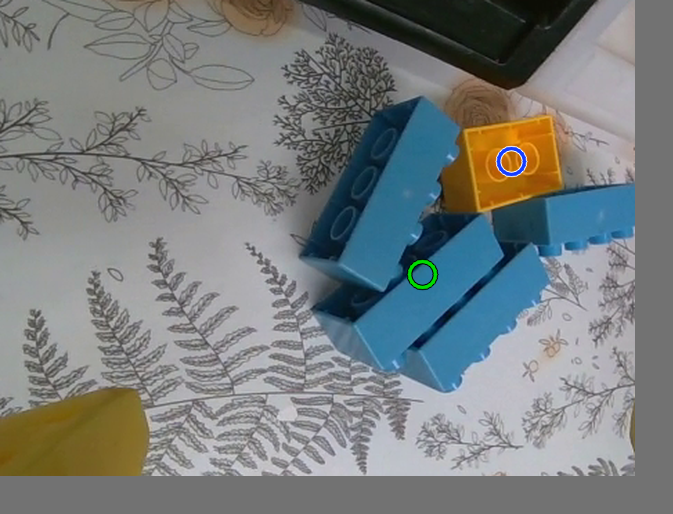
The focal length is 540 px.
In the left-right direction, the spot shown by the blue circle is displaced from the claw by fifty millimetres to the right.
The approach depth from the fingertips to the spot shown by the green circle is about eighty-two millimetres.
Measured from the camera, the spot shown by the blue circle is two hundred thirteen millimetres away.
